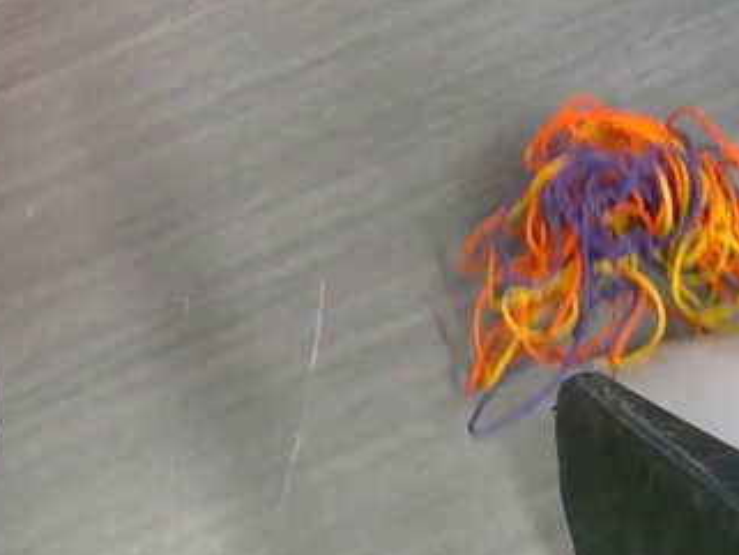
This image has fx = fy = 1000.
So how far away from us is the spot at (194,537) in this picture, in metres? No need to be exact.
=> Approx. 0.33 m
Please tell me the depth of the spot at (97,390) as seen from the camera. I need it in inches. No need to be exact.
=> Approx. 13 in
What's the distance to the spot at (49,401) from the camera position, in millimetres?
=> Approx. 330 mm
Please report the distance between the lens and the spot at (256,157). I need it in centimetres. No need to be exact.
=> Approx. 34 cm
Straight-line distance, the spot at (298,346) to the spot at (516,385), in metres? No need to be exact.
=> Approx. 0.08 m
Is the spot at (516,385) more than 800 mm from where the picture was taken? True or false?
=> False
